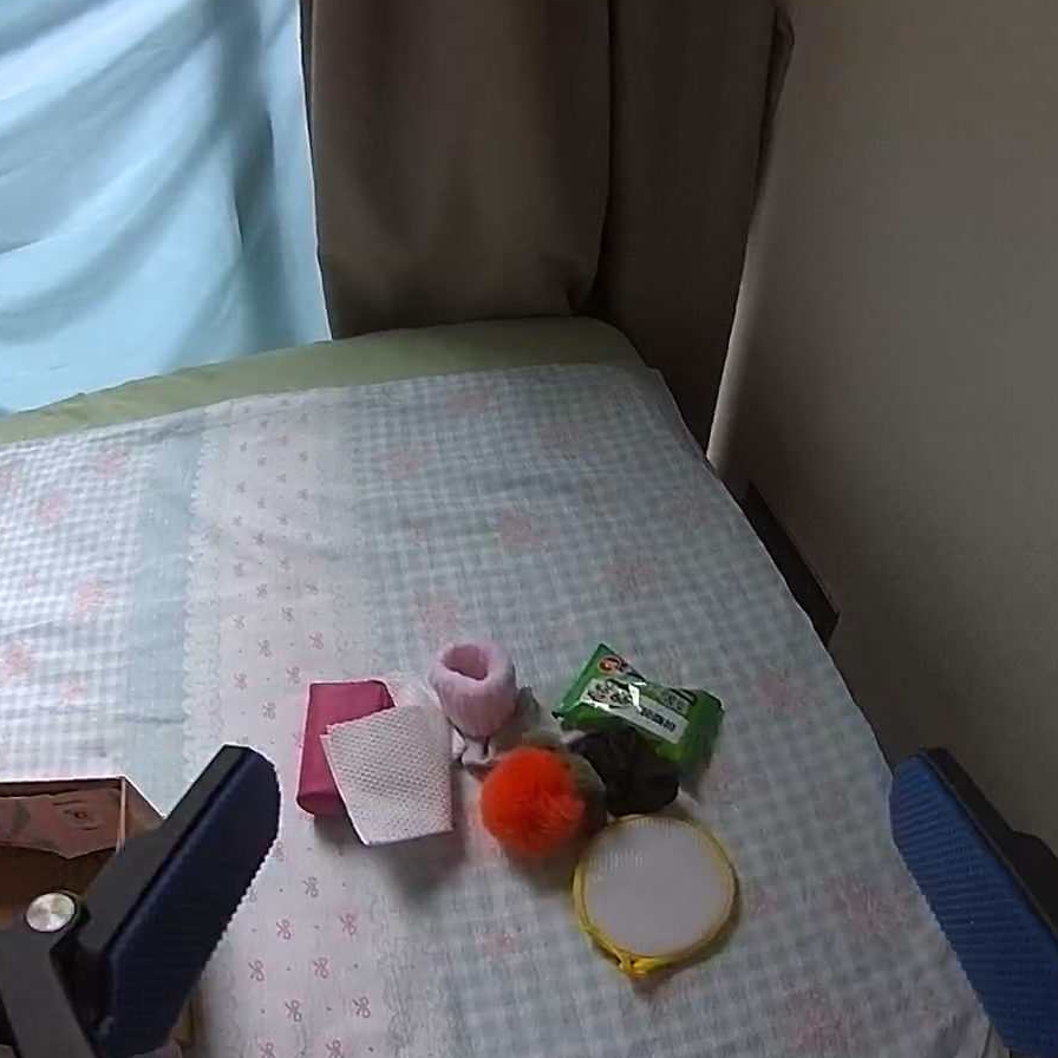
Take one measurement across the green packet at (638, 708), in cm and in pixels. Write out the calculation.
Physical span ≈ 11.7 cm
Edge pixels: (573, 679), (713, 743)
Span in pixels = √((713 - 573)² + (743 - 679)²) = 154 px
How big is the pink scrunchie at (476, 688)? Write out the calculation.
Physical span ≈ 7.4 cm
Edge pixels: (457, 643), (497, 731)
Span in pixels = √((497 - 457)² + (731 - 643)²) = 97 px
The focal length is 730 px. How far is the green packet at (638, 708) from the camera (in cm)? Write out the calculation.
Distance = focal length · physical span / span in pixels = 730 · 11.7 / 154 = 55.5 cm
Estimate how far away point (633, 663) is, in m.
0.58
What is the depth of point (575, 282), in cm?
92.8
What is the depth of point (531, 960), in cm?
42.0
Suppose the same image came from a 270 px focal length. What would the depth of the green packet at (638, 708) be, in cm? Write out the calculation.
Distance = focal length · physical span / span in pixels = 270 · 11.7 / 154 = 20.5 cm
